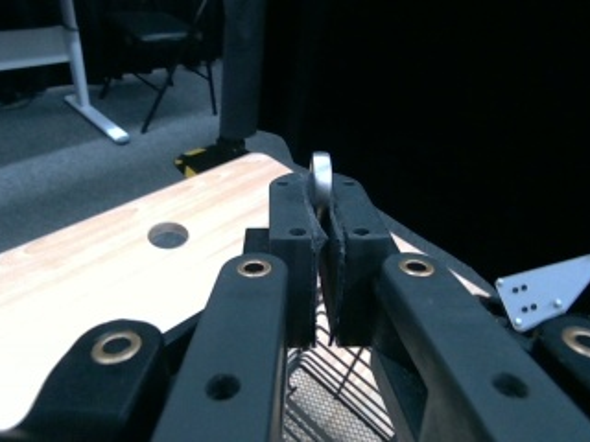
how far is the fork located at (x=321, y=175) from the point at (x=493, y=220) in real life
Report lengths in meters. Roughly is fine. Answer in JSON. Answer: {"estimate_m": 1.13}
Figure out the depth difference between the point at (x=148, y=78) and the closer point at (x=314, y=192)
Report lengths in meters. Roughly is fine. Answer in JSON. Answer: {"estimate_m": 2.24}
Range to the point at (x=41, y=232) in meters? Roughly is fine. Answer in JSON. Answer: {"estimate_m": 1.31}
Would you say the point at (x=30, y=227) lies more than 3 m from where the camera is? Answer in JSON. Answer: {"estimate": false}
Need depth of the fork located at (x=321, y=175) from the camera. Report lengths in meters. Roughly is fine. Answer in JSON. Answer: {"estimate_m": 0.10}
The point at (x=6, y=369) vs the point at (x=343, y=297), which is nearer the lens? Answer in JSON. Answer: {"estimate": "point at (x=343, y=297)"}
